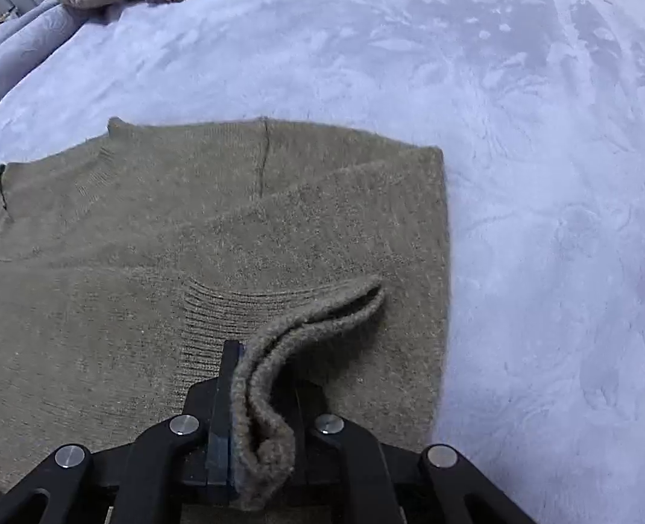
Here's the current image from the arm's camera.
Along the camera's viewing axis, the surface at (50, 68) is 12 in out.
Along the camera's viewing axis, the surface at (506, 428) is 4 in out.
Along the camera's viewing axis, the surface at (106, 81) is 10 in out.
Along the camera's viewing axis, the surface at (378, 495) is 2 in out.
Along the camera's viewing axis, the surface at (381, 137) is 6 in out.
